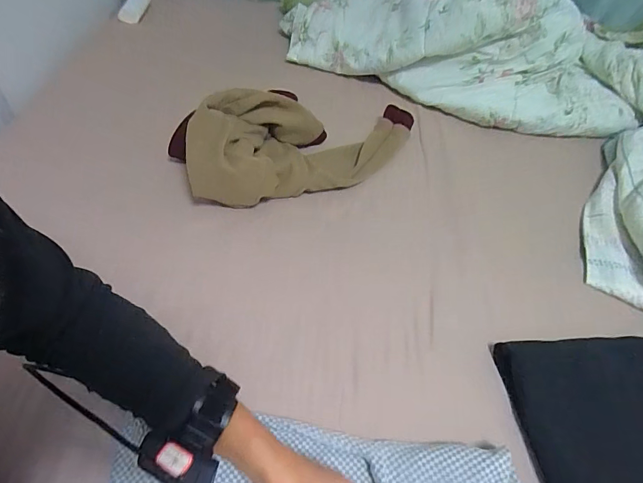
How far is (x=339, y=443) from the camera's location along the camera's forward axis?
46.3 centimetres

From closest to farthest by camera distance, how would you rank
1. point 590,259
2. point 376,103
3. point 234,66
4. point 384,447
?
point 384,447
point 590,259
point 376,103
point 234,66

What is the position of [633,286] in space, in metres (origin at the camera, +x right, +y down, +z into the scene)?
(0.484, 0.070, 0.653)

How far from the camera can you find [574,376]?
0.553m

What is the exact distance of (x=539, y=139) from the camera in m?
0.906

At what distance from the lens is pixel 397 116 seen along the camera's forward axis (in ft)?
2.883

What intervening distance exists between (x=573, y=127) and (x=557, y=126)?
0.123ft

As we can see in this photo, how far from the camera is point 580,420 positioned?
0.521 meters

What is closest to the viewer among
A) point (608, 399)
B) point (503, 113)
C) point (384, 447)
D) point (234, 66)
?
point (384, 447)

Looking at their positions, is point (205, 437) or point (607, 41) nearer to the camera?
point (205, 437)

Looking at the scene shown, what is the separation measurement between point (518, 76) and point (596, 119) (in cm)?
19.1

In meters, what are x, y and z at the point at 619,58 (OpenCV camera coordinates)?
(0.656, -0.407, 0.927)

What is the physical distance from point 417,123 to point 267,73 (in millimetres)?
484

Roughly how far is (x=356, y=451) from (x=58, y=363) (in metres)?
0.332

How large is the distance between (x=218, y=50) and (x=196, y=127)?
698 mm

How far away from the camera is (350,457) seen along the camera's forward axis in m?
0.460

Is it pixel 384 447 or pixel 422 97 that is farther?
pixel 422 97

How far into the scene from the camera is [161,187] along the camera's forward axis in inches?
57.16

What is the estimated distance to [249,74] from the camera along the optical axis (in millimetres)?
1145

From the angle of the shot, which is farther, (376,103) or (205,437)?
(376,103)

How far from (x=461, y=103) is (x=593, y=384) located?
62.1cm

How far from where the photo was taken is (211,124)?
0.649 metres

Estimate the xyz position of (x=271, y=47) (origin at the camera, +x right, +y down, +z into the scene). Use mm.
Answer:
(-146, -552, 1114)
